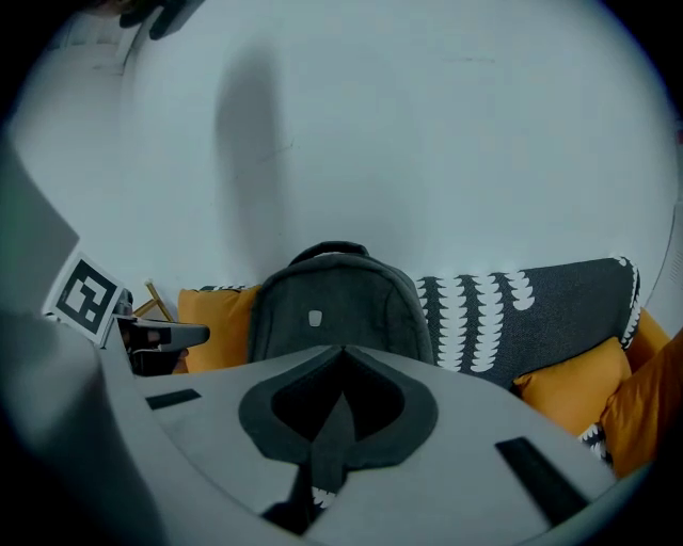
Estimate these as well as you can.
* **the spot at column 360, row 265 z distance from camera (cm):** 21.5
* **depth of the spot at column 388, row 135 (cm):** 20.6
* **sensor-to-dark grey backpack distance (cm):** 22.4
